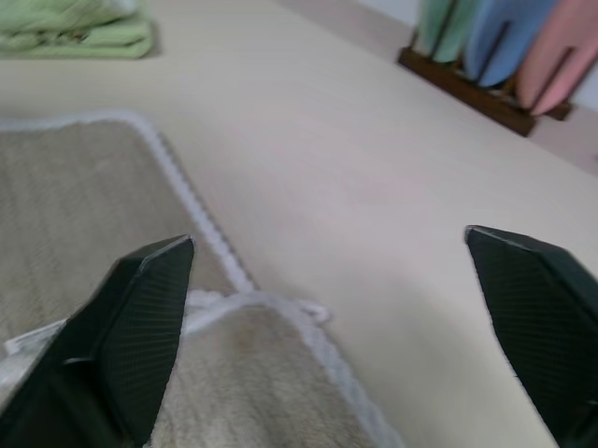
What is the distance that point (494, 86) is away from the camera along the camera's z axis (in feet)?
1.376

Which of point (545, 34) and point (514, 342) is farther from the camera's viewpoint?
point (545, 34)

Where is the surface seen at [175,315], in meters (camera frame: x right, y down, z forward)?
(-0.028, 0.022, 0.087)

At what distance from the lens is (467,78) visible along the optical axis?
0.438 m

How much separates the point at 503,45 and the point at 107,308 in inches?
18.42

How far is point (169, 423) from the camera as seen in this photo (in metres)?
0.136

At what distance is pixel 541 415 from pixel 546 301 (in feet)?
0.074

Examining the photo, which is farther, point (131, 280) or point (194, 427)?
point (194, 427)

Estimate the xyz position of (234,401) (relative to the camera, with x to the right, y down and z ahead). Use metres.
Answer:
(-0.023, 0.071, 0.145)

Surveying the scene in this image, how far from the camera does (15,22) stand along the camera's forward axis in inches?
12.74

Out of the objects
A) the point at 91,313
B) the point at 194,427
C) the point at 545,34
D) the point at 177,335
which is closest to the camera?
the point at 91,313

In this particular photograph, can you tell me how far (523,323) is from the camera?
0.076 m

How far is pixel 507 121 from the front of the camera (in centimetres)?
41.5

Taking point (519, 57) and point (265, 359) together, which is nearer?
point (265, 359)

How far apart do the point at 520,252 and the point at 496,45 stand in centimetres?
41.7

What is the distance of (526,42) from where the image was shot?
1.229 feet

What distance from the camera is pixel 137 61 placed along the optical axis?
38.1 cm

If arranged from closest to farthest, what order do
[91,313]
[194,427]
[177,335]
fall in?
[91,313]
[177,335]
[194,427]

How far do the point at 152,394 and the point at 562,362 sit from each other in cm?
7.6

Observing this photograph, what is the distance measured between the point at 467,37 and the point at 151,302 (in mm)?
475

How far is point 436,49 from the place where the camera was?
17.70 inches

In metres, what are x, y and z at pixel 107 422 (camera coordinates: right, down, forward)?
(-0.031, 0.033, 0.060)

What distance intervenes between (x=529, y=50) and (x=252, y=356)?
0.417 meters
